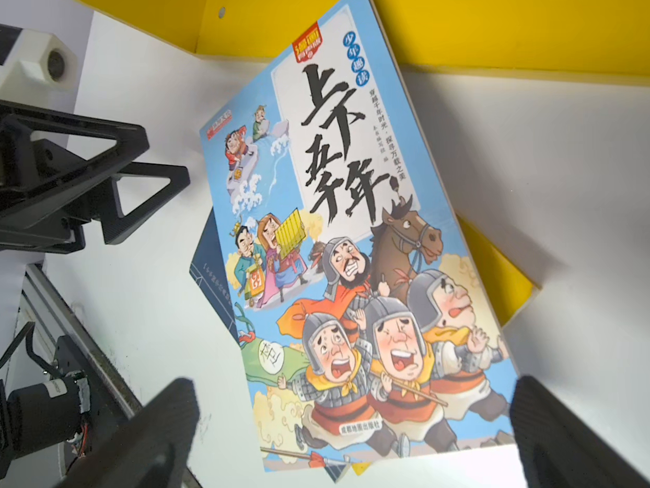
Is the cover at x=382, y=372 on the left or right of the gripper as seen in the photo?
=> right
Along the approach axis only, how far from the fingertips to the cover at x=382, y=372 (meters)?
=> 0.063
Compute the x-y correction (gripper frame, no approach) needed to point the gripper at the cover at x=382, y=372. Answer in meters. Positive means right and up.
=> (0.016, -0.068)
